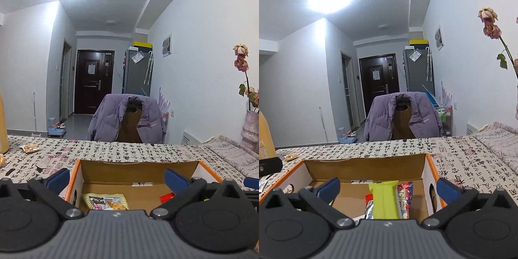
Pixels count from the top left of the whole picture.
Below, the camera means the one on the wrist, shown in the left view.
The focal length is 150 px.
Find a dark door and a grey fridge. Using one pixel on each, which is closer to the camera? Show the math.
Dark door: at (95, 84), depth ≈ 439.2 cm
Grey fridge: at (137, 71), depth ≈ 280.5 cm
Depths: 280.5 < 439.2
Answer: grey fridge
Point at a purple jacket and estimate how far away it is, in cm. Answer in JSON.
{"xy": [108, 116], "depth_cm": 113.7}
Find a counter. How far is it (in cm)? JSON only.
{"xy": [119, 149], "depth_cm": 57.5}
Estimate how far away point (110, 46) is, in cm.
400.5
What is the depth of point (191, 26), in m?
1.210
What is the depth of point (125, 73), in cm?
283.0
